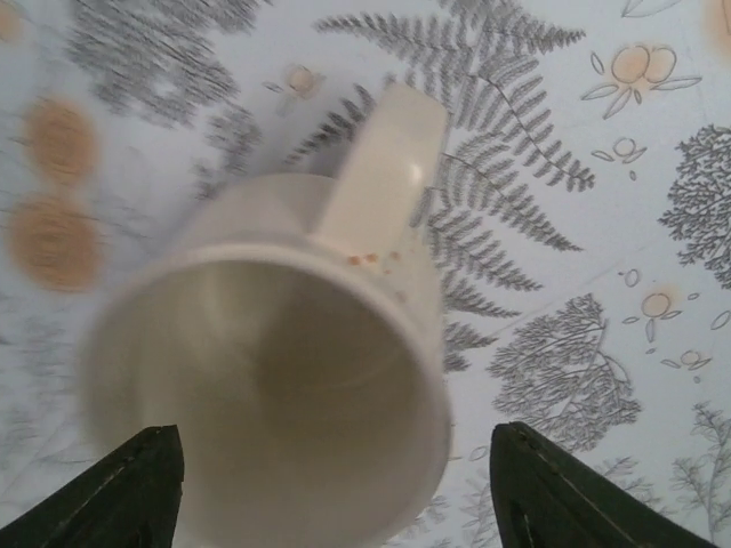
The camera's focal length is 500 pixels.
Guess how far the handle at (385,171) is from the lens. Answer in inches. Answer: 4 in.
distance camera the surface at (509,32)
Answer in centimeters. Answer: 15 cm.
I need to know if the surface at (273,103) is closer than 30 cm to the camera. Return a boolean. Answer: True
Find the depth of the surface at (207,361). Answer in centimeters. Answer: 17 cm.
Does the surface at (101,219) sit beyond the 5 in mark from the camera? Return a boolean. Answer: True
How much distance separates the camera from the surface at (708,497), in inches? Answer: 8 in.
